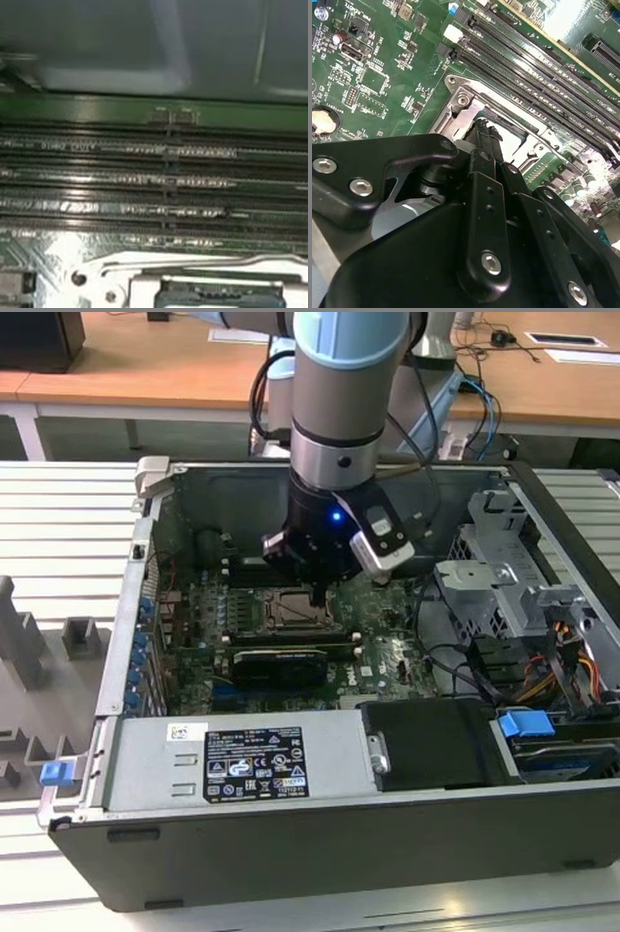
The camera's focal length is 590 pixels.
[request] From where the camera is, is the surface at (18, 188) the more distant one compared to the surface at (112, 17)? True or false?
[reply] True
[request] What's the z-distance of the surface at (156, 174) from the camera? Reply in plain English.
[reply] The surface at (156, 174) has a depth from the camera of 200 millimeters.
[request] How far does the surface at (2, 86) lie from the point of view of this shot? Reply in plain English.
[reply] Relative to the camera, the surface at (2, 86) sits at a depth of 213 millimeters.
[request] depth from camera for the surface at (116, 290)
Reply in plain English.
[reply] The surface at (116, 290) lies at roughly 189 millimeters from the camera.
